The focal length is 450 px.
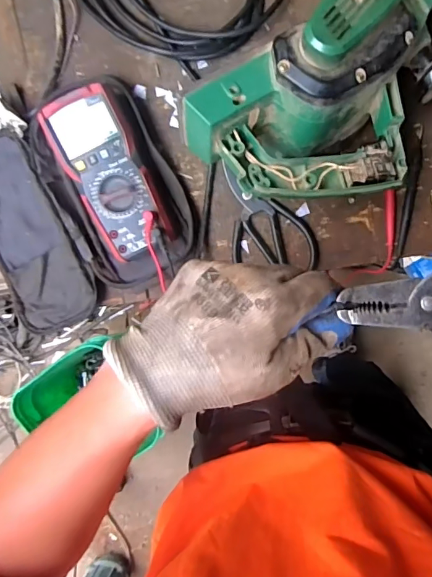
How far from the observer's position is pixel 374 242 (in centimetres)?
51.2

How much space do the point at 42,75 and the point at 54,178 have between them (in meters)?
0.11

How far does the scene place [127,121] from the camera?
48.6cm

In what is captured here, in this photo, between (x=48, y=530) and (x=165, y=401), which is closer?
(x=165, y=401)

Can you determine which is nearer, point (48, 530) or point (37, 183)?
point (48, 530)

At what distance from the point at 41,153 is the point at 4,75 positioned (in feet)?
0.31

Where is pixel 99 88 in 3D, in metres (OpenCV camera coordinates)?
(-0.112, -0.198, 0.475)

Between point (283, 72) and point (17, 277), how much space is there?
35.7cm

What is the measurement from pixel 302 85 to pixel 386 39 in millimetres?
85

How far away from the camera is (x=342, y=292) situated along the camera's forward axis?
0.845 ft

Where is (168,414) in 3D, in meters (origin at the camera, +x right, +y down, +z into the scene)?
(-0.023, 0.066, 0.235)

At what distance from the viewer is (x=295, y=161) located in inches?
15.87

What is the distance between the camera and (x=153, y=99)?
0.52m

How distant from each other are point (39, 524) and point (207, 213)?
1.143ft

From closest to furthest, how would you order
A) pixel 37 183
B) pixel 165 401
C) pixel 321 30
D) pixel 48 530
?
pixel 165 401 → pixel 48 530 → pixel 321 30 → pixel 37 183

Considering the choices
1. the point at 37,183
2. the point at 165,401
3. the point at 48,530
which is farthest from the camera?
the point at 37,183

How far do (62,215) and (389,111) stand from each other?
0.35 m

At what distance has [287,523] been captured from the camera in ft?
1.08

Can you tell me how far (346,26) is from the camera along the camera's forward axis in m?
0.35

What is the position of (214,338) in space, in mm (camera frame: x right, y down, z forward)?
(0, 26, 232)

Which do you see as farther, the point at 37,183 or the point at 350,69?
the point at 37,183

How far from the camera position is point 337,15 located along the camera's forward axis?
35.5 centimetres

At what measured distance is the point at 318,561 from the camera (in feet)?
0.94
